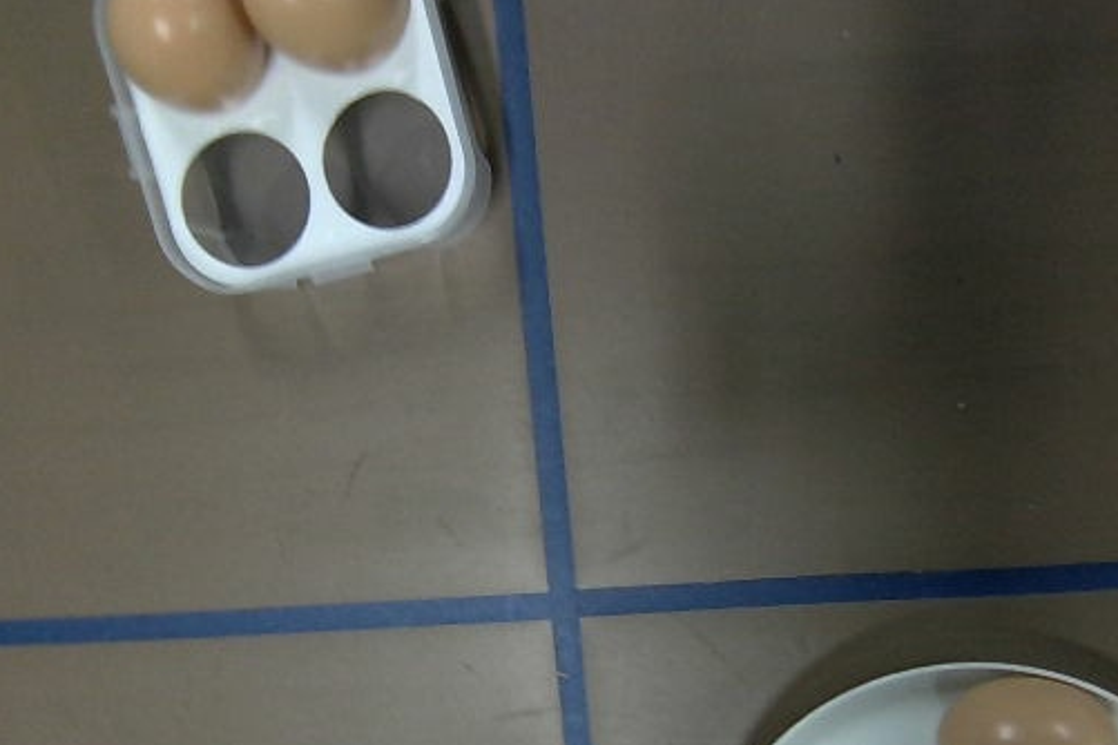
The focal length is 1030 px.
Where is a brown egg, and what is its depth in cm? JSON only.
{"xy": [329, 12], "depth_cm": 28.4}
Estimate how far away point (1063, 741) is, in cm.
32.5
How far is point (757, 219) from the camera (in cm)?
33.9
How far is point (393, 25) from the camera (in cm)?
29.9
